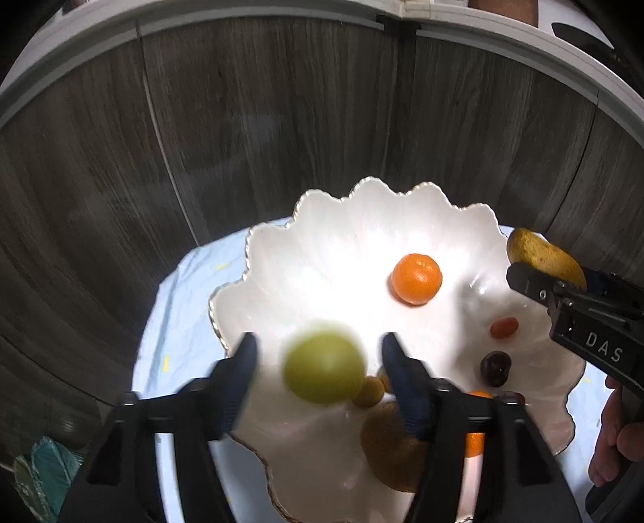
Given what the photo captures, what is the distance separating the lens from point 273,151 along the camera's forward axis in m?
0.328

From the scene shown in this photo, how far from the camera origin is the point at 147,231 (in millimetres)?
264

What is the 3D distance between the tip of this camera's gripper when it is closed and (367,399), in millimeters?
58

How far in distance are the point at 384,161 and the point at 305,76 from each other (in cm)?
30.3

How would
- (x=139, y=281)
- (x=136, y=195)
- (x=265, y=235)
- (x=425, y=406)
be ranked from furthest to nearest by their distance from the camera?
(x=139, y=281) → (x=136, y=195) → (x=265, y=235) → (x=425, y=406)

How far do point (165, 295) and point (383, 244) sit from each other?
8.74 inches

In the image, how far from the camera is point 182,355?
6.95 inches

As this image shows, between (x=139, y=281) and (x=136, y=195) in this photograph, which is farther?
(x=139, y=281)

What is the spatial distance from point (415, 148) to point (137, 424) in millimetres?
560

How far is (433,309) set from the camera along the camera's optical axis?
0.205 m

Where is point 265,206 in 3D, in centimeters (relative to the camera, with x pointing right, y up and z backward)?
(-8.6, 11.0, -38.5)

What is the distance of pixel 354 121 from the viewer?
387 mm

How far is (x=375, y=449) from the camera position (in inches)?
4.08

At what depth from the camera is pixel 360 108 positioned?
37.3cm

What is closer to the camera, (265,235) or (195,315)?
(265,235)

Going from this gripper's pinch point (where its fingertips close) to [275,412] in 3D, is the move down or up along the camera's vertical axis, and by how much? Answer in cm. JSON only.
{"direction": "down", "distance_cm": 4.7}

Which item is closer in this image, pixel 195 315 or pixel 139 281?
pixel 195 315

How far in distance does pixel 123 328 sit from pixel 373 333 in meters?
0.386

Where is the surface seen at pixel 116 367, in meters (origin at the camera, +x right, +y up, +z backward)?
(-0.384, -0.179, -0.327)

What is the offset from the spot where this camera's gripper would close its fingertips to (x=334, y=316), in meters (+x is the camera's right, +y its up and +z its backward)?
(0.013, 0.000, -0.072)

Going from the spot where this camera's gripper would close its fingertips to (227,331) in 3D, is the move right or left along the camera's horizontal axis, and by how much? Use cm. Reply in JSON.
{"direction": "left", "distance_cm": 5.3}

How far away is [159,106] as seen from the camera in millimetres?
181

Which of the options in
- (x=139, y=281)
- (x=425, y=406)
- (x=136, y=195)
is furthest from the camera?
(x=139, y=281)

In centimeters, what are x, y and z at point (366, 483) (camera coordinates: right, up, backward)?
(2.8, -12.4, -10.5)

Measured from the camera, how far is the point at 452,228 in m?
0.219

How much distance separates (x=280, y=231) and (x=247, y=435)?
0.143 metres

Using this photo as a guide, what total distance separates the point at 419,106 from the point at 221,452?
1.891 ft
